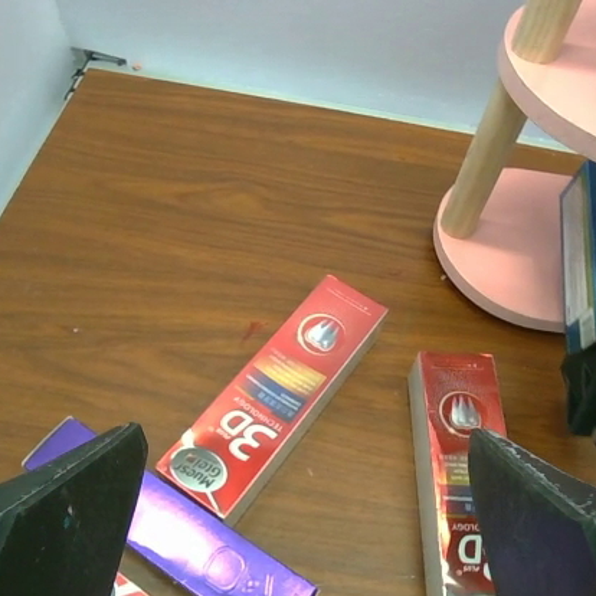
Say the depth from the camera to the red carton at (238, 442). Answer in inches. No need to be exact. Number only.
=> 14
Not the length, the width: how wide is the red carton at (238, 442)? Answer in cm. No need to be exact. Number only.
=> 6
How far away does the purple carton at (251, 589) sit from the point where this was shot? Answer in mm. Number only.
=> 308
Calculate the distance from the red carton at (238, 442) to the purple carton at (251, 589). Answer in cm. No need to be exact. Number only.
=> 9
